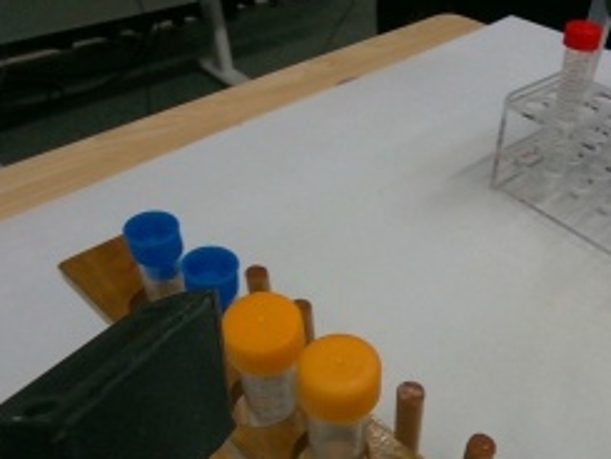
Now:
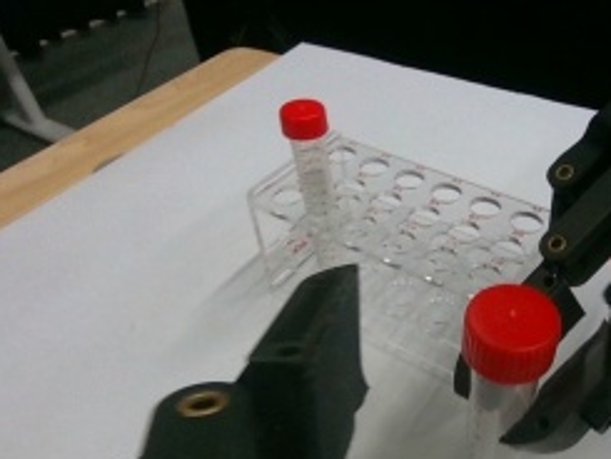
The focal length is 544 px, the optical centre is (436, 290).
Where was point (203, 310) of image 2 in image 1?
[435, 191]
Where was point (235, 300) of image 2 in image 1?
[460, 190]
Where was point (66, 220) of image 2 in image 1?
[325, 111]
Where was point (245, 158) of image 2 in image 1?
[465, 93]
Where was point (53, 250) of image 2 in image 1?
[317, 130]
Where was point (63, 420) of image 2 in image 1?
[332, 240]
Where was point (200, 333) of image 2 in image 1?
[433, 206]
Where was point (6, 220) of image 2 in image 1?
[272, 107]
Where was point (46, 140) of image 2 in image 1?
[230, 87]
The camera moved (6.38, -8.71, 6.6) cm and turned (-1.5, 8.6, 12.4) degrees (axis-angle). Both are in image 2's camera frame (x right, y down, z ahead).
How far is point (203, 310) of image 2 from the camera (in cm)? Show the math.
Match in image 1: (435, 191)
Lens distortion: small
With the camera's turn undone = (435, 191) rotated by (1.5, -8.6, -12.4) degrees = (330, 186)
Shift in x = 330 − 203 = 127 px
Pixels from centre = 330 − 436 = -106 px
Depth = (focal length × move right − pixels from centre × move ahead) ÷ shift = (544 × 6.38 − (-106) × 6.6) ÷ 127 = (3470.72 − (-699.6)) ÷ 127 = 4170.32 ÷ 127 = 32.8 cm
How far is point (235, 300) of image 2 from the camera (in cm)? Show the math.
Match in image 1: (460, 190)
Lens distortion: small
With the camera's turn undone = (460, 190) rotated by (1.5, -8.6, -12.4) degrees = (355, 180)
Shift in x = 355 − 235 = 120 px
Pixels from centre = 355 − 436 = -81 px
Depth = (focal length × move right − pixels from centre × move ahead) ÷ shift = (544 × 6.38 − (-81) × 6.6) ÷ 120 = (3470.72 − (-534.6)) ÷ 120 = 4005.32 ÷ 120 = 33.4 cm
